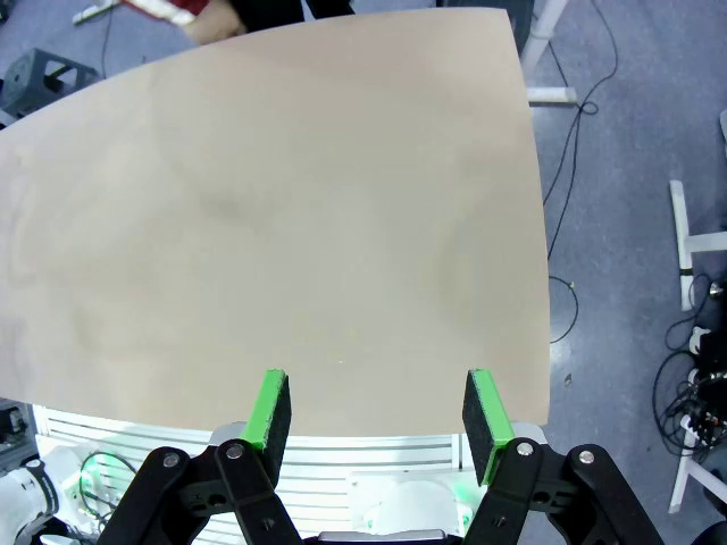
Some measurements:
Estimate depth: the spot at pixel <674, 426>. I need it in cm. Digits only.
127

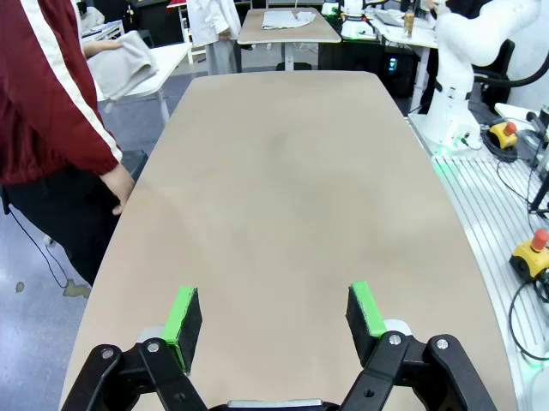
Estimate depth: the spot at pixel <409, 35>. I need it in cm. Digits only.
169

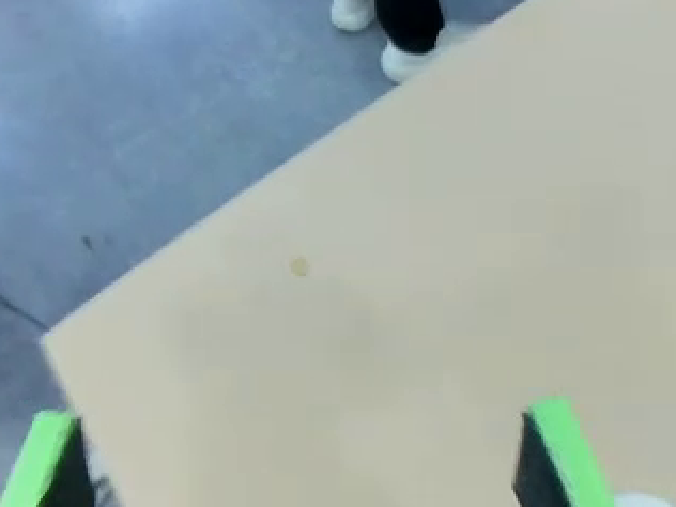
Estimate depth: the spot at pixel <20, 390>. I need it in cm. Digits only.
174

